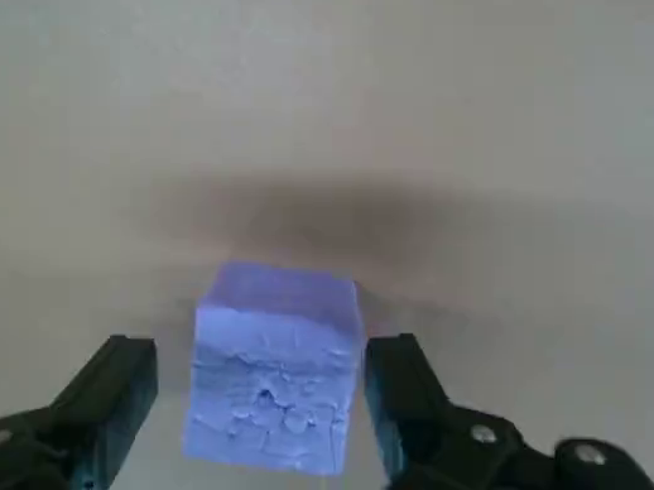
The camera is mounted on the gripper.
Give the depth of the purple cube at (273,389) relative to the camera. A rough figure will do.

Roughly 17 cm.

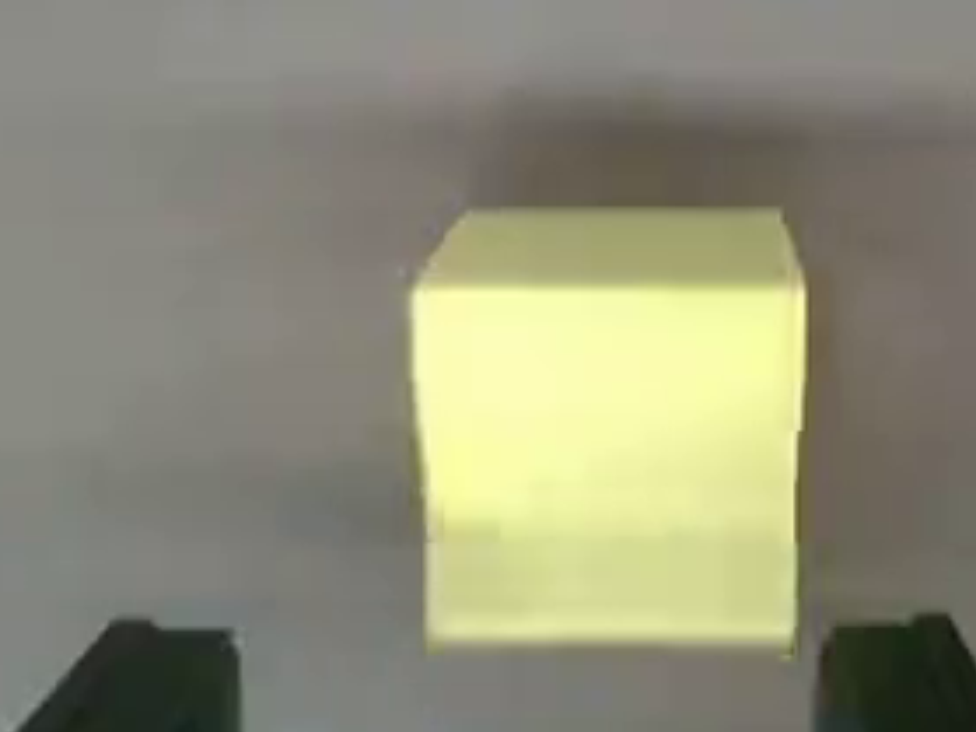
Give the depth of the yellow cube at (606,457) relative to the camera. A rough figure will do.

Roughly 21 cm.

